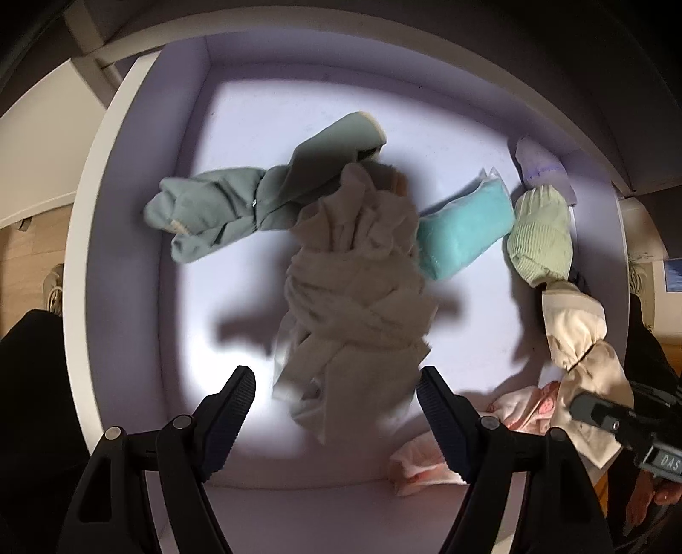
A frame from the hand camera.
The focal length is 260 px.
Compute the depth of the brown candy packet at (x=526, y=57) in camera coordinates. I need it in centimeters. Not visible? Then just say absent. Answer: absent
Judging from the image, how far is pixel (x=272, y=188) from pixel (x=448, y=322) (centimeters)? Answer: 16.7
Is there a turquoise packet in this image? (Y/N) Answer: Y
